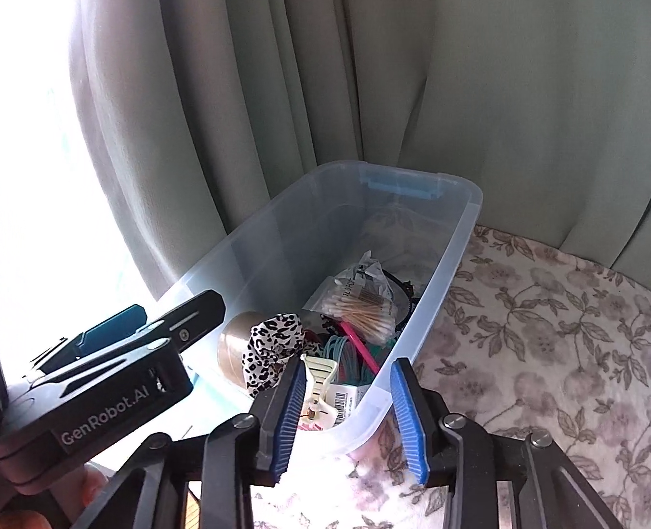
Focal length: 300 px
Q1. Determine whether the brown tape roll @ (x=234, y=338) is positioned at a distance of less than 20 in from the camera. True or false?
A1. True

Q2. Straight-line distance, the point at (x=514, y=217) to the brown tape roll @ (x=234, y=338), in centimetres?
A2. 43.4

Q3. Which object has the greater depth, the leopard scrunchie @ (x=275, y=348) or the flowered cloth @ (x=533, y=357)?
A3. flowered cloth

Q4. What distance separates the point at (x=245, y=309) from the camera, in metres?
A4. 0.304

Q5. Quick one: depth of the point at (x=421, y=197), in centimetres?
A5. 32.5

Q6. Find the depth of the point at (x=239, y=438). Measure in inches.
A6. 2.7

